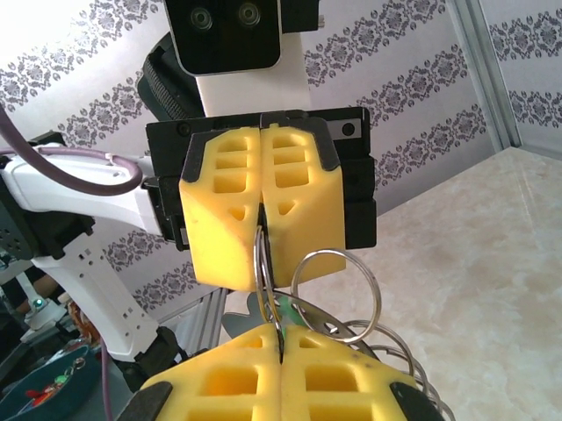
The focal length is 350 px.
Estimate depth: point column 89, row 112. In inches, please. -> 27.7 inches
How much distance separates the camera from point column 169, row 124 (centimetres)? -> 14.7 centimetres
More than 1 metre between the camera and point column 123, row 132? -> no
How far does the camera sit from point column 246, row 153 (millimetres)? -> 117 millimetres
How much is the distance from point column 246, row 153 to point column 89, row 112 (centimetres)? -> 72.5 centimetres
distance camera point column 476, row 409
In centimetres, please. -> 34.2 centimetres
